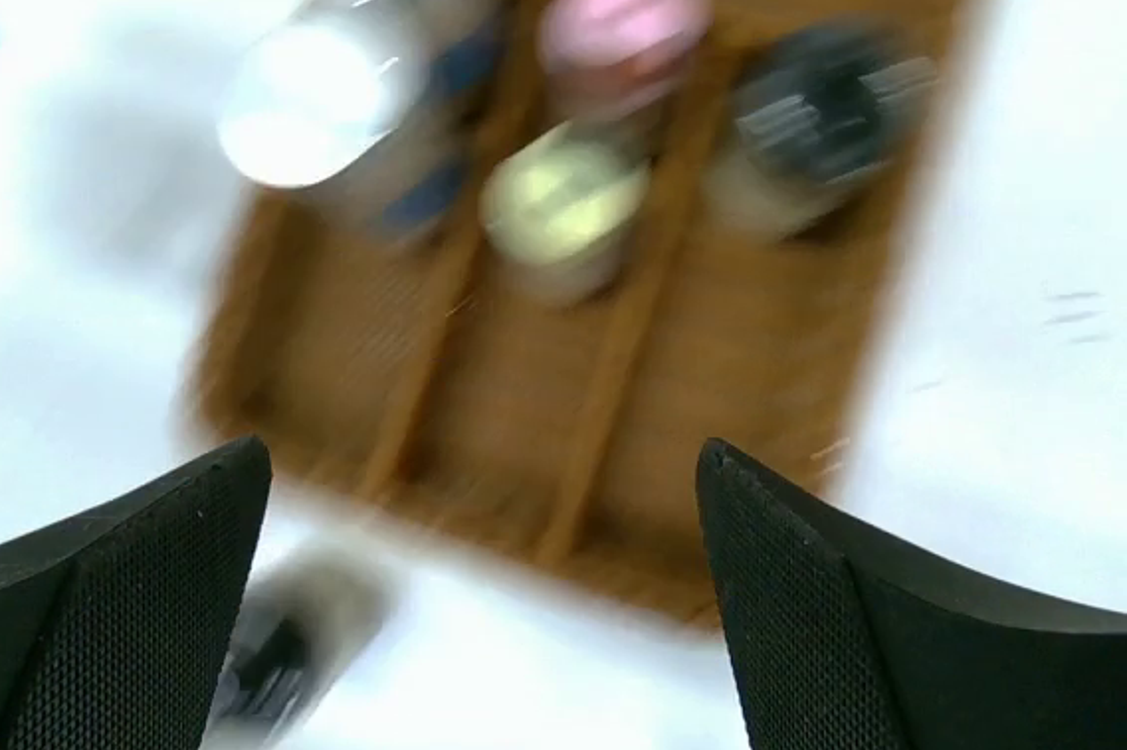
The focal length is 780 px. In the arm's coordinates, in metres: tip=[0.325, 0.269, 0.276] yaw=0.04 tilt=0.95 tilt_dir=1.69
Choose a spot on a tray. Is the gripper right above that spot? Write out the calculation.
Tray: at (535, 432)
Spot straight below the gripper: (553, 425)
Error right in the image ≈ -0.009 m
Error up in the image ≈ -0.004 m
Image right, in the arm's axes = (cos(yaw), sin(yaw)) = (cos(0.04), sin(0.04)) = (0.999, 0.040)
Image up, in the arm's axes = (-sin(yaw), cos(yaw)) = (-0.040, 0.999)
Move = error right · image right + error up · image up = -0.009 · (0.999, 0.040) + (-0.004) · (-0.040, 0.999) = (-0.009, -0.004) m
Goal = tip + move = (0.325, 0.269) + (-0.009, -0.004) = (0.316, 0.265) m
Length of the move = √((-0.009)² + (-0.004)²) = 0.010 m
Lined up (within 0.02 m)? 0.010 < 0.02, so yes
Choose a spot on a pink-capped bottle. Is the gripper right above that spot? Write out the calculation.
Pink-capped bottle: at (618, 36)
Spot straight below the gripper: (553, 425)
Error right in the image ≈ 0.031 m
Error up in the image ≈ 0.152 m
Image right, in the arm's axes = (cos(yaw), sin(yaw)) = (cos(0.04), sin(0.04)) = (0.999, 0.040)
Image up, in the arm's axes = (-sin(yaw), cos(yaw)) = (-0.040, 0.999)
Move = error right · image right + error up · image up = 0.031 · (0.999, 0.040) + 0.152 · (-0.040, 0.999) = (0.025, 0.153) m
Goal = tip + move = (0.325, 0.269) + (0.025, 0.153) = (0.350, 0.422) m
Length of the move = √(0.025² + 0.153²) = 0.155 m
Lined up (within 0.02 m)? 0.155 ≥ 0.02, so no
